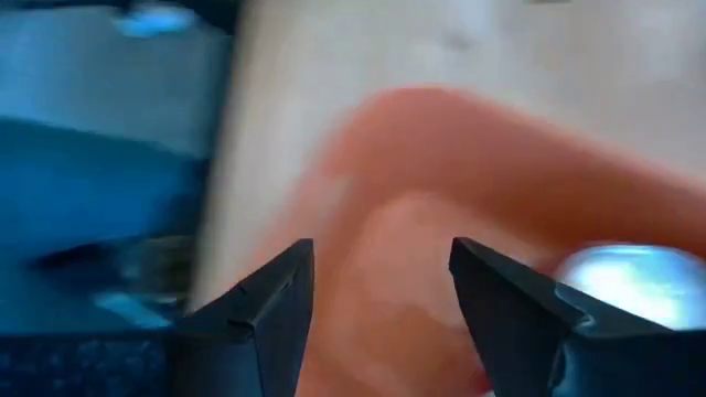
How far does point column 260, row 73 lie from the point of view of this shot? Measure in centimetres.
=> It's about 35.6 centimeters away.
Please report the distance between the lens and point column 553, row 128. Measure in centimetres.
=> Somewhere near 30.0 centimeters.
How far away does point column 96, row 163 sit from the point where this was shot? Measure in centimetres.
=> I'd estimate 34.7 centimeters.
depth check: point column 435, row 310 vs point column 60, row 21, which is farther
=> Point column 60, row 21, I'd say.
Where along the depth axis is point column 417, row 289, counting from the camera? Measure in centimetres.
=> It's about 27.2 centimeters away.
